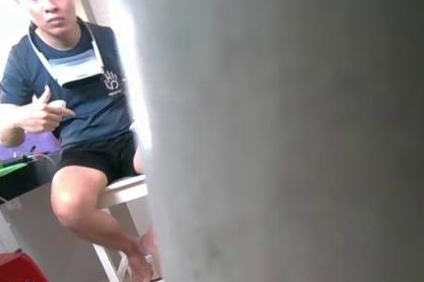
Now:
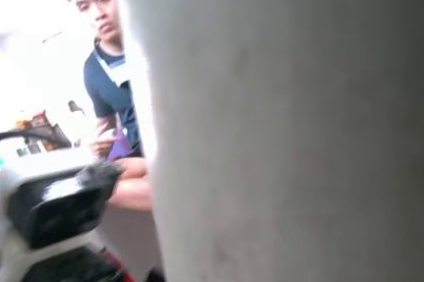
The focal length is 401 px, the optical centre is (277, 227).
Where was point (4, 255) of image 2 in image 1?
out of view
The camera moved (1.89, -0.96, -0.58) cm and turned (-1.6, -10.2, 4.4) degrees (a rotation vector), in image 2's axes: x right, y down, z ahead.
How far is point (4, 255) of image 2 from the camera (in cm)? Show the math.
Match in image 1: out of view, so can't triangulate
Depth by eye: about 19.5 cm
